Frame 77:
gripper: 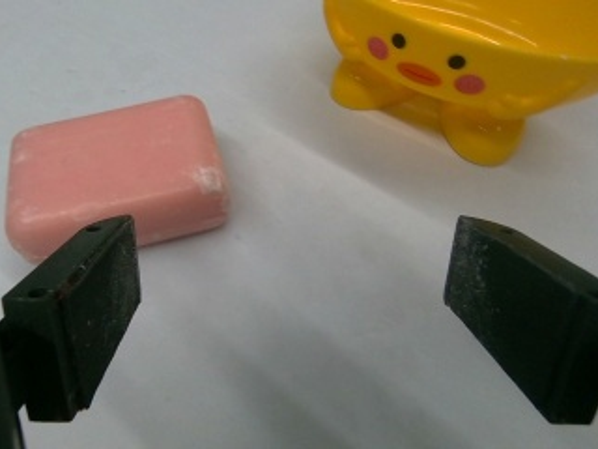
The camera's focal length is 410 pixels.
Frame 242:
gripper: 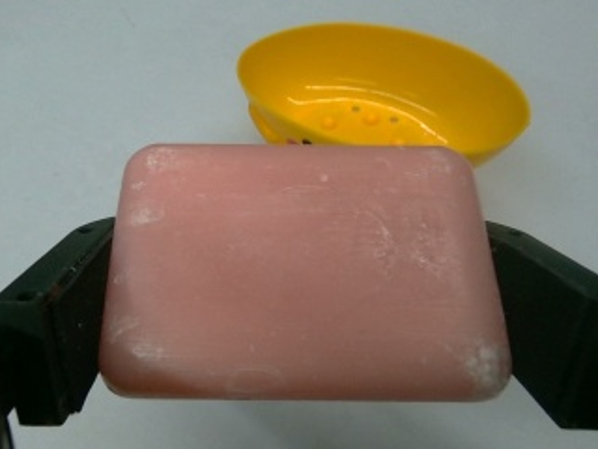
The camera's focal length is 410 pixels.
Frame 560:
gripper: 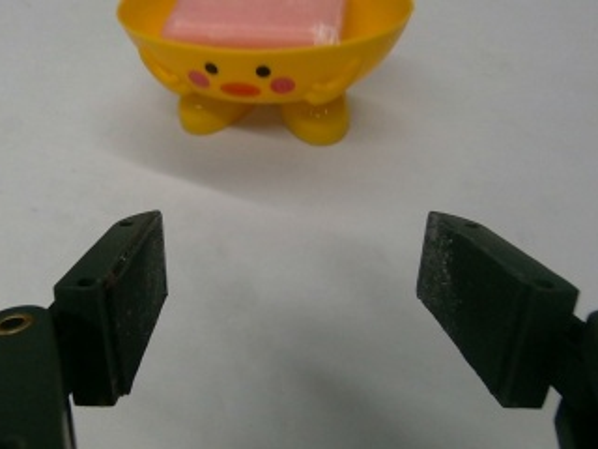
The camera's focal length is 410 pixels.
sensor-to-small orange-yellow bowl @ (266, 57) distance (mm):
149
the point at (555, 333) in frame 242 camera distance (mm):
74
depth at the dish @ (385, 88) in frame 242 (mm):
209
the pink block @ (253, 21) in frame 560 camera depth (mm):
166
